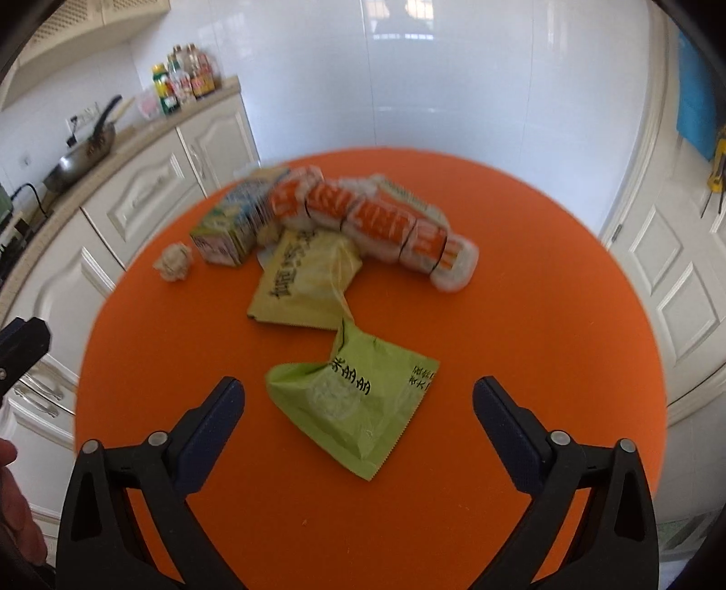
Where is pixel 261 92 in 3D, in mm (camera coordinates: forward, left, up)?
(860, 381, 832)

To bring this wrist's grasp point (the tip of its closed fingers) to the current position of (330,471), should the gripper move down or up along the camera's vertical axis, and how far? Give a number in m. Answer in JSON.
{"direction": "down", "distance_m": 0.053}

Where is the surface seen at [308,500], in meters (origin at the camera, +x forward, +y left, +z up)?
(0.115, 0.024, -0.104)

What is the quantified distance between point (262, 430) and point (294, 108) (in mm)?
1158

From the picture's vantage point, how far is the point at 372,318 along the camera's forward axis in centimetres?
18.2

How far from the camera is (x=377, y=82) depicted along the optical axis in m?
0.794

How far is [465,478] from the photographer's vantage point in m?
0.114

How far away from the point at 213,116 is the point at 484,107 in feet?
3.259

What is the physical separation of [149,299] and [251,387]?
0.158 m

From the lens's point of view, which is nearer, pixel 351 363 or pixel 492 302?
pixel 351 363

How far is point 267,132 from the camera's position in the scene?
39.93 inches

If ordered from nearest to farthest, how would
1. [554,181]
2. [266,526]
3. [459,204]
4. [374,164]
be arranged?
1. [266,526]
2. [459,204]
3. [374,164]
4. [554,181]

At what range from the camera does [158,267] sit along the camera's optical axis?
0.208 metres

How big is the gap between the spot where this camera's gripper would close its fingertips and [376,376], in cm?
1.8

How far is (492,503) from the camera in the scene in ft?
0.336

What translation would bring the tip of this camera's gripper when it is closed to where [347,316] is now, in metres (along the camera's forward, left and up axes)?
(0.048, 0.006, 0.025)

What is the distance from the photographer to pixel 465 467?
0.388 ft

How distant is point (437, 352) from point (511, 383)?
0.051 m

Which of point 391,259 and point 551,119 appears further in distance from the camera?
point 551,119

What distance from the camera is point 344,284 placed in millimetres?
190

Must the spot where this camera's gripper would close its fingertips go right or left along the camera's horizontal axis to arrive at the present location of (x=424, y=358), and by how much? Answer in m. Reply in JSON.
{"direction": "right", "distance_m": 0.038}

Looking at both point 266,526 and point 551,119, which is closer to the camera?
point 266,526

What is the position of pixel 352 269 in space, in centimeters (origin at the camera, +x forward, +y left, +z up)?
(19.3, 0.2, 2.0)

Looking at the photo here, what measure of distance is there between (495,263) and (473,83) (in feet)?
3.129

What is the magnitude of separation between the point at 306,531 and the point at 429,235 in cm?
19.2

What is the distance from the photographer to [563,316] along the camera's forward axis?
0.546 feet

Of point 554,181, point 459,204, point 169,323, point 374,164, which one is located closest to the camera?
point 169,323
